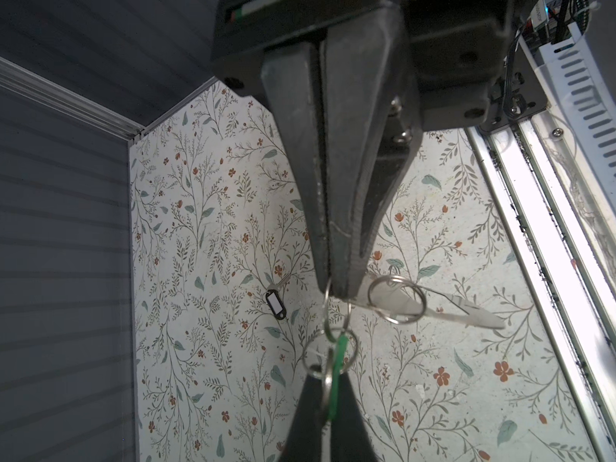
Input: Camera distance of the spot at pixel x=355, y=48? [cm] Reply in plain English.
Output: Close to 7.1 centimetres.
Input: What's the z-distance of the spot at pixel x=21, y=150 from the camera? [cm] Reply in plain English.
Output: Depth: 55.5 centimetres.
Input: how far away is the spot at pixel x=399, y=86 from the camera in this shot
[cm] Reply in plain English.
Output: Somewhere near 8.1 centimetres.
Input: Say which is more distant from the camera: the spot at pixel x=141, y=406 or the spot at pixel x=572, y=25. Reply in plain English.
Output: Farther: the spot at pixel x=141, y=406
Input: At what distance from the camera does the spot at pixel x=577, y=265 appear? [cm] Reply in plain English.
Output: Looks like 25.3 centimetres.
